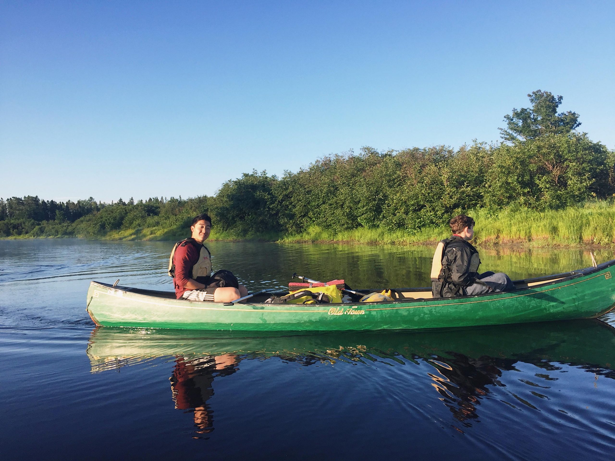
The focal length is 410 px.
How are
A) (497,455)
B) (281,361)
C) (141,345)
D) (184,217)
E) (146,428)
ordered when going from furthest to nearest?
1. (184,217)
2. (141,345)
3. (281,361)
4. (146,428)
5. (497,455)

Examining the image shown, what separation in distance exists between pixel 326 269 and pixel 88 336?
7.53 meters

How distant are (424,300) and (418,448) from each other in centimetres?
319

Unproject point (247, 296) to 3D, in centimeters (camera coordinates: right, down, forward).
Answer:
(-97, 105, 663)

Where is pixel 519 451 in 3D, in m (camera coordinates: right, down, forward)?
(1.57, 1.65, 3.09)

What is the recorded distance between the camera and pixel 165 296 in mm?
7746

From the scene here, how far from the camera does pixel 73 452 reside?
3.32 meters

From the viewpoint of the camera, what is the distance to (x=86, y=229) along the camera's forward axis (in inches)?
2251

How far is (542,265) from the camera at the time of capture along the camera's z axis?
1173 centimetres

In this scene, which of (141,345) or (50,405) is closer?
(50,405)

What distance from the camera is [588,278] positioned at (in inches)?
248

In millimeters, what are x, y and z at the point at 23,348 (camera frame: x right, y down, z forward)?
(-4225, 1759, 6180)

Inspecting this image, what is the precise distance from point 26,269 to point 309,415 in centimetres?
1702

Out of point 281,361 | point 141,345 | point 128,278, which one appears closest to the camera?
point 281,361

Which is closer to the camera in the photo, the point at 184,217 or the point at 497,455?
the point at 497,455

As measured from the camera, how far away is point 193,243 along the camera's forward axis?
6289 mm

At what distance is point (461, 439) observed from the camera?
129 inches

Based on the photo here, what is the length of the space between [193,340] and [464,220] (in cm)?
443

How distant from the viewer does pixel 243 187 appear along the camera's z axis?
37594 millimetres

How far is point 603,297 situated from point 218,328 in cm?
602

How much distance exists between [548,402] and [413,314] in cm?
249

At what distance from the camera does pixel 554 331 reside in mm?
6207

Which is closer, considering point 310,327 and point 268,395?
point 268,395
